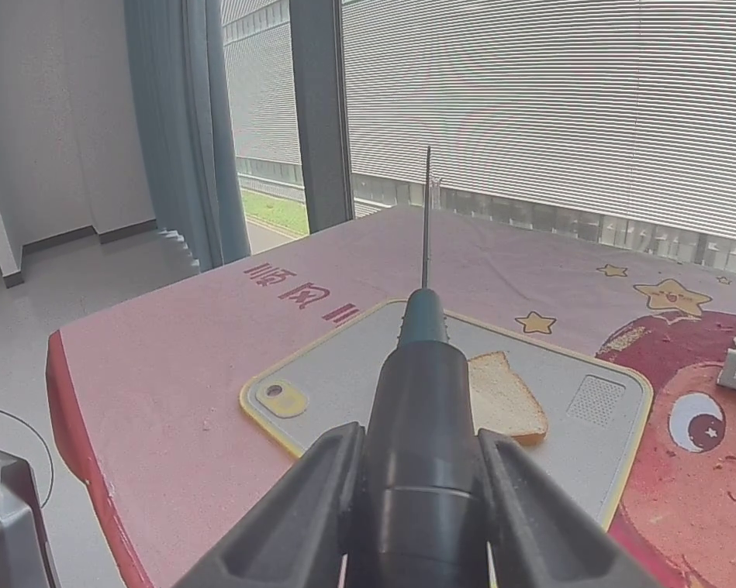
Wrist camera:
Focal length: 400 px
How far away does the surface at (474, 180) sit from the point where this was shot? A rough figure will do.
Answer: 1.11 m.
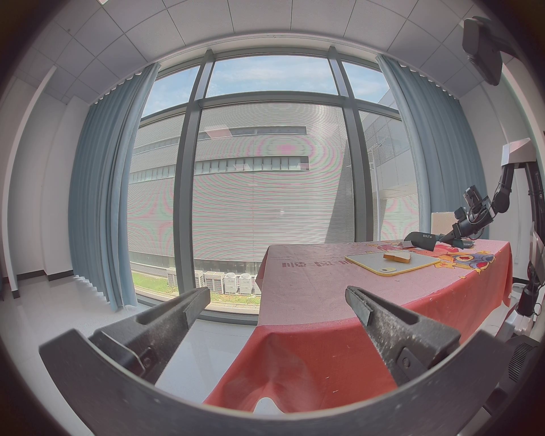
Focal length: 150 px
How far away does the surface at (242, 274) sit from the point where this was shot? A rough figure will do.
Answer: 1.17 m.
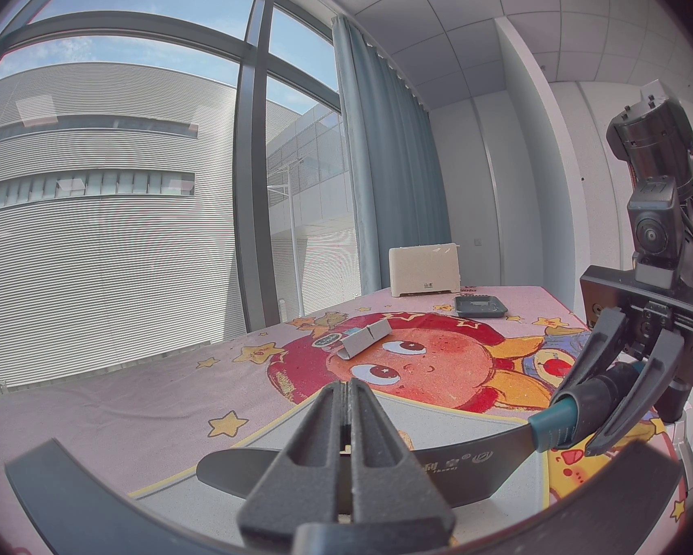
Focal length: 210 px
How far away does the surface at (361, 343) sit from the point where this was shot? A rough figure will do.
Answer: 0.30 m.
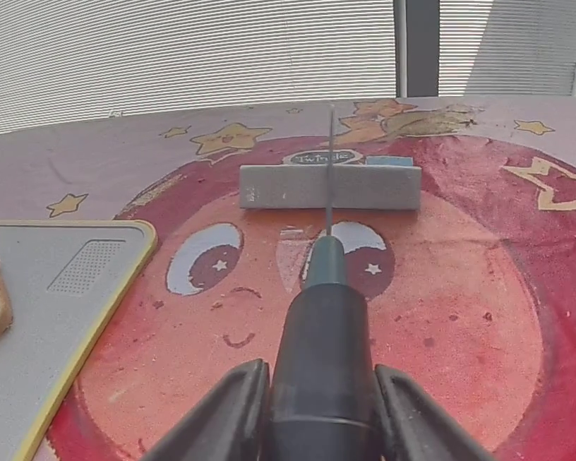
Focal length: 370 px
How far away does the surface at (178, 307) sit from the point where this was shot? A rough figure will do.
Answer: 0.18 m.
